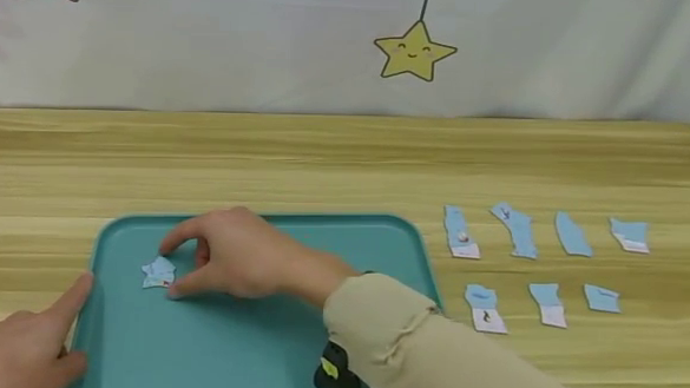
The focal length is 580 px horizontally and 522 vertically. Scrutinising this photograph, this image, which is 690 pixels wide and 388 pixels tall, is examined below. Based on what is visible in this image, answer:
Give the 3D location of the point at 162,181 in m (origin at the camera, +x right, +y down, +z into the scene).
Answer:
(-0.190, -0.013, 0.585)

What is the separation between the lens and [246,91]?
672 millimetres

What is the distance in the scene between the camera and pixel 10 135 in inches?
23.70

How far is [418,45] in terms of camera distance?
641mm

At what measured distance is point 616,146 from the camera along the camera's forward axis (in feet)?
2.354

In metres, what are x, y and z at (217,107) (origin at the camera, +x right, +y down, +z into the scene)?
(-0.155, -0.117, 0.685)

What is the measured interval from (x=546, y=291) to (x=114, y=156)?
45.0 centimetres

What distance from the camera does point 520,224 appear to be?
614 mm

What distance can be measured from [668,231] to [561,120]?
0.186 metres

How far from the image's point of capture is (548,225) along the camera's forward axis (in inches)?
24.30

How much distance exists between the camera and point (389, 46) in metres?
0.643

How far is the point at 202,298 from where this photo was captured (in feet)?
1.632

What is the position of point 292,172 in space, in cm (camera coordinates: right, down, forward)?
(-5.6, -2.6, 61.7)

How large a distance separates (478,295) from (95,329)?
330mm

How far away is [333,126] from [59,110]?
33.2 cm

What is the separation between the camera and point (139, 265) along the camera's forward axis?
1.675 ft
